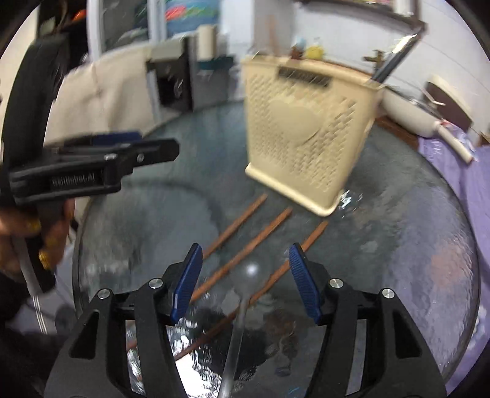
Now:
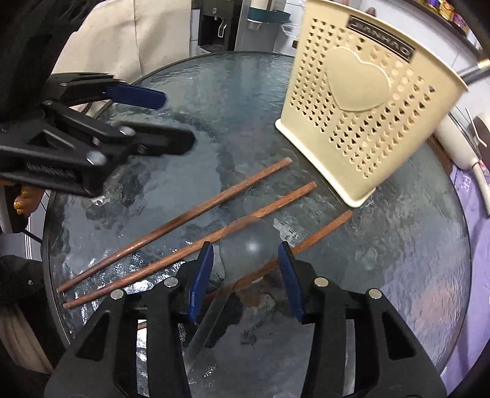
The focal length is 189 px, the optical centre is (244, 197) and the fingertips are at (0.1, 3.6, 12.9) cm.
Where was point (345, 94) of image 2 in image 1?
[292, 131]
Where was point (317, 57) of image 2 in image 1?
[263, 108]
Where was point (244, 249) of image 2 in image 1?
[248, 273]
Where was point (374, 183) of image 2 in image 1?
[333, 193]
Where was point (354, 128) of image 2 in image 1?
[306, 154]
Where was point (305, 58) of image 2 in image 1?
[255, 110]
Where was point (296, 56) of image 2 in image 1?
[248, 109]
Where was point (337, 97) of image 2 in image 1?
[287, 134]
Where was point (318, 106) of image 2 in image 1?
[275, 145]
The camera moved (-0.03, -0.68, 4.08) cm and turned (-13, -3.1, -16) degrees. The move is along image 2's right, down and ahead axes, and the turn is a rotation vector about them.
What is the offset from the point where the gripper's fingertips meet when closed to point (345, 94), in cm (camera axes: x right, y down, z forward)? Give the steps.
Match in image 1: (292, 131)
Lens distortion: too large to triangulate
Depth by eye ≈ 11.4 cm
Right of the camera ≈ 7.8 cm
Down from the camera ≈ -7.9 cm
Offset = (right, down, depth) − fingertips = (7.8, -7.9, 11.4) − (0.1, 3.6, 12.9) = (7.7, -11.5, -1.5) cm
Between the fingers? no
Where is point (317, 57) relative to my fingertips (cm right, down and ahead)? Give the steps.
Match in image 1: (263, 108)
Lens distortion: too large to triangulate
Depth by eye ≈ 11.4 cm
Right of the camera ≈ 6.0 cm
Down from the camera ≈ -11.4 cm
Offset = (right, down, depth) − fingertips = (6.0, -11.4, 11.4) − (0.1, 3.6, 12.9) = (5.9, -15.0, -1.5) cm
Between the fingers? no
